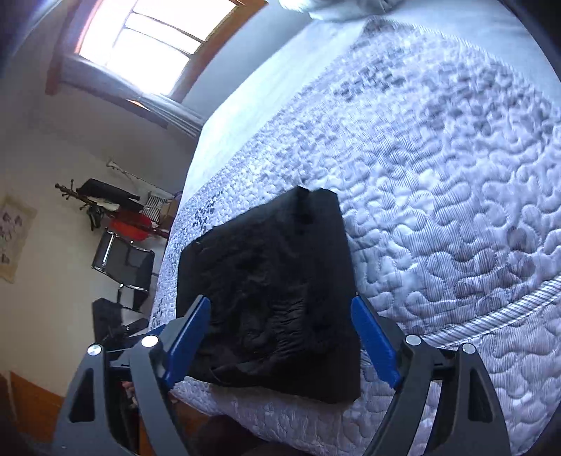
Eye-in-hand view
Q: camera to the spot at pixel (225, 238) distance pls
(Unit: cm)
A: About 23.9 cm.
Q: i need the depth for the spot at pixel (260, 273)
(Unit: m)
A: Close to 0.195 m.
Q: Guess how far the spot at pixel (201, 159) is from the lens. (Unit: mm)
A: Roughly 1127 mm from the viewpoint.
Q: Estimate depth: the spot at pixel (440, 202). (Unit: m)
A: I'd estimate 0.162 m.
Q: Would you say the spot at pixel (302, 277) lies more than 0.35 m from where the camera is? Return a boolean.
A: False
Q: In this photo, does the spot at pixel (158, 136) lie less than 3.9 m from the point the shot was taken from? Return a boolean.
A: True
